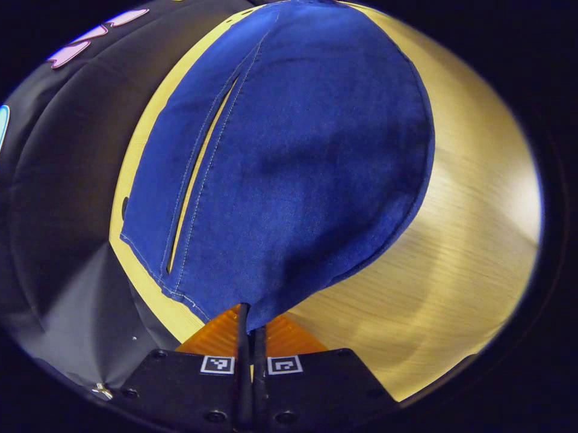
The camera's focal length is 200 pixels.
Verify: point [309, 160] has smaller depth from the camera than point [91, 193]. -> Yes
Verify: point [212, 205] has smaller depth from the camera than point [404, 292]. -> No
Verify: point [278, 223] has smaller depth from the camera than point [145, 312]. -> Yes
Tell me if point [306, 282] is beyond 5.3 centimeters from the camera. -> Yes
